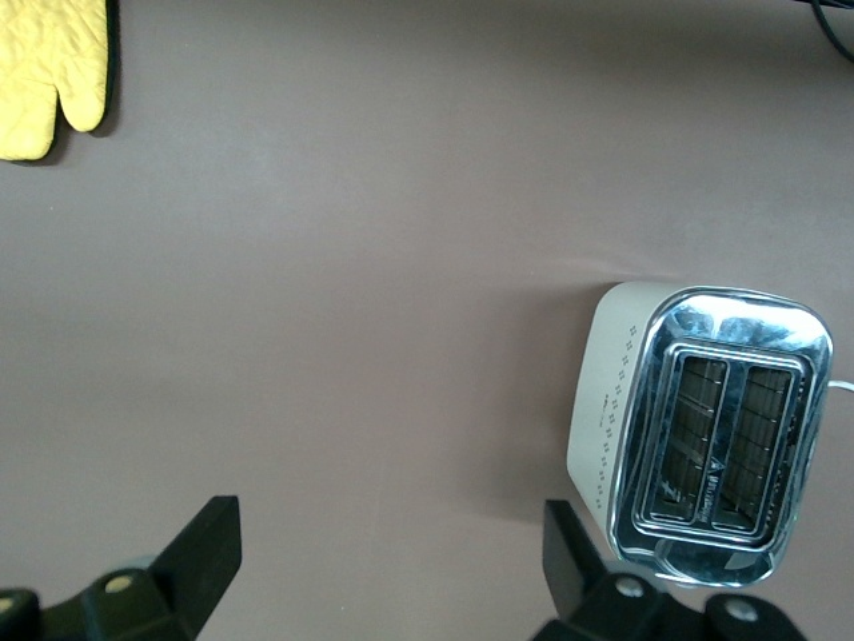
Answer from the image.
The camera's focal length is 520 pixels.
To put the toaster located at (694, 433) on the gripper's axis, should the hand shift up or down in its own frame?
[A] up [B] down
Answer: B
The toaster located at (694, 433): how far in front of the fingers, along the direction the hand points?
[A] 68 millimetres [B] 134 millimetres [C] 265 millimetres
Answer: C
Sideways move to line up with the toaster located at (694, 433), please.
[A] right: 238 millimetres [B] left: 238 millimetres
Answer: A
